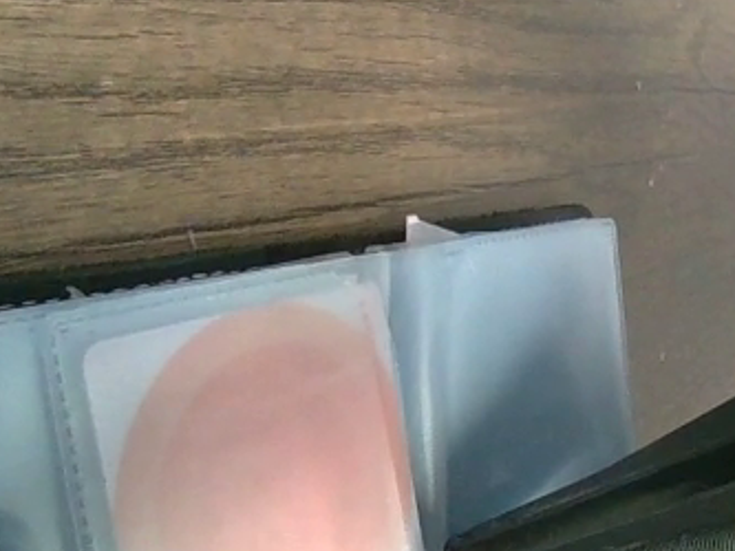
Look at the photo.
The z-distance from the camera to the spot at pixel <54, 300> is 107 mm.
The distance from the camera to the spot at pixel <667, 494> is 152 mm.
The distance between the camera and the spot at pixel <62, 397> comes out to 102 mm.
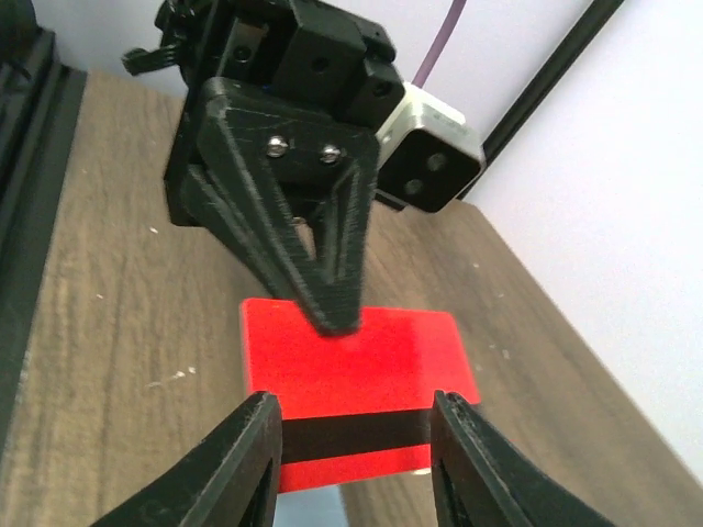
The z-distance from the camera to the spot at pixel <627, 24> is 686 mm.
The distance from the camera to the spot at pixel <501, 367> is 486 mm.
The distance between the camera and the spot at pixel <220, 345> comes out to 311 mm.
